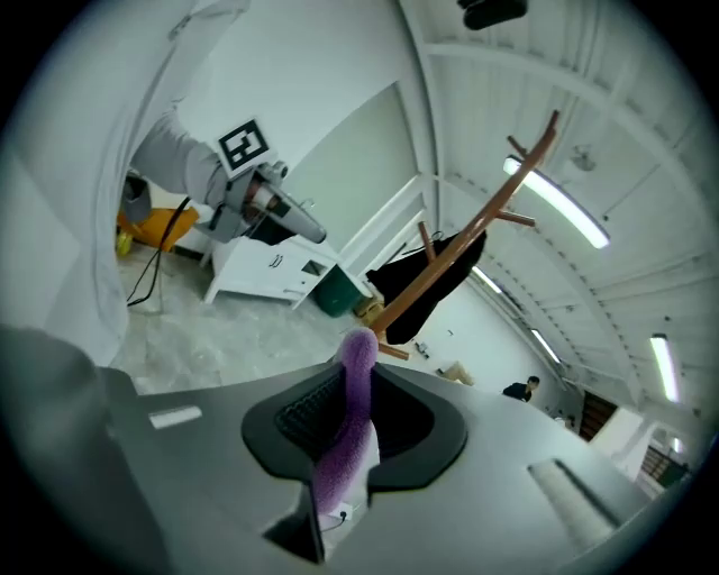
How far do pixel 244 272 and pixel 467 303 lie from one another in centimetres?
492.9

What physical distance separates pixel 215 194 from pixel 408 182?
2843 mm

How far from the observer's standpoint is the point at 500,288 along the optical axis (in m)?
3.346

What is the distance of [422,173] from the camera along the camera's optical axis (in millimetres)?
2285

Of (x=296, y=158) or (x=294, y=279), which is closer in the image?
(x=296, y=158)

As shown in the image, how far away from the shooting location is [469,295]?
4180 millimetres

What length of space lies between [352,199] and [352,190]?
0.432 feet

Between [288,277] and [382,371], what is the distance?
1.497 metres

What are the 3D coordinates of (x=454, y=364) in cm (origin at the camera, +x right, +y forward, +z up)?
(259.9, 403.6, -229.6)

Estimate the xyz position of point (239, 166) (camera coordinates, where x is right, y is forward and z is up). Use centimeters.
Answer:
(-13.5, 14.7, 12.9)

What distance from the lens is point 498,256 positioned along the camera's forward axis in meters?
2.763

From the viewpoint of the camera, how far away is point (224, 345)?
35.55 inches

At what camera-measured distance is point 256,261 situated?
3.610ft

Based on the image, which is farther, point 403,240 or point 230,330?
point 403,240

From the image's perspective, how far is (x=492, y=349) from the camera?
3.669m

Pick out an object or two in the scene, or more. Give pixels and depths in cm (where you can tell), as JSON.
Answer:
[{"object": "pole", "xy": [453, 249], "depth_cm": 30.8}, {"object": "cloth", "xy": [351, 427]}]

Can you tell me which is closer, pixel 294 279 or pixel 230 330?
pixel 230 330

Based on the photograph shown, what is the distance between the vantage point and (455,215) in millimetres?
3119
